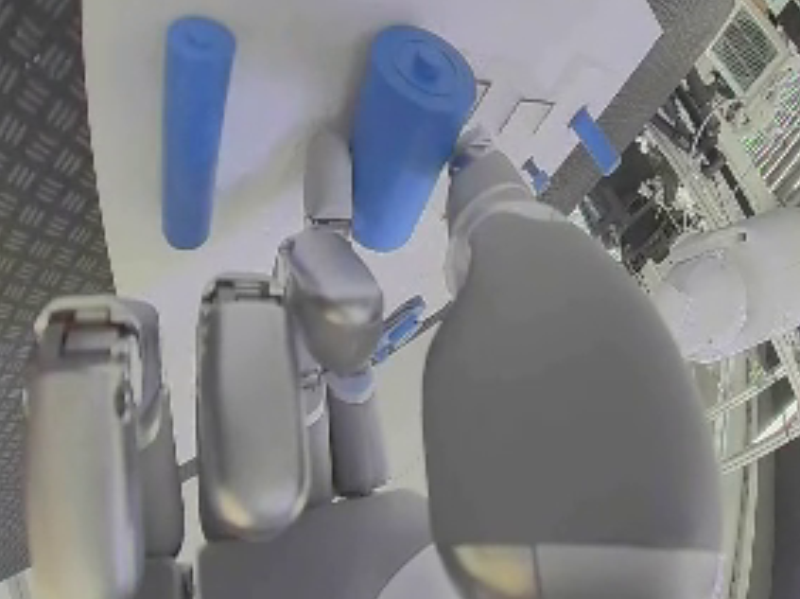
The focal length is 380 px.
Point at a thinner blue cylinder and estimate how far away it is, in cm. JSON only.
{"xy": [194, 132], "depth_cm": 7.6}
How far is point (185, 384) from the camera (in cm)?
18.8
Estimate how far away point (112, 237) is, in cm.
9.8
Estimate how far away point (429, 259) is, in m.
0.31
